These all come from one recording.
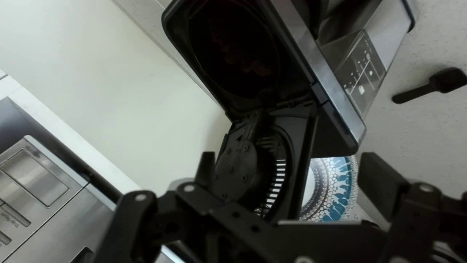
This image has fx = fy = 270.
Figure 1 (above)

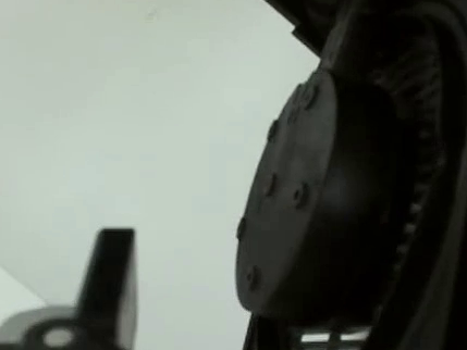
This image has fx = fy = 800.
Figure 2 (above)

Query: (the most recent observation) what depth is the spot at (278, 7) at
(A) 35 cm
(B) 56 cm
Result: A
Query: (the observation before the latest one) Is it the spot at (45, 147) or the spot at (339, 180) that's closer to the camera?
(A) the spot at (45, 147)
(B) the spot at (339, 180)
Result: A
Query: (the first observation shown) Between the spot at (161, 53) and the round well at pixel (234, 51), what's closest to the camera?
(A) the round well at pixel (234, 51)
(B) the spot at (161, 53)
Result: A
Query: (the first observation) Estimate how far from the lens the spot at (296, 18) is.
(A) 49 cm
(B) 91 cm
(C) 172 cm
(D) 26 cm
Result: D
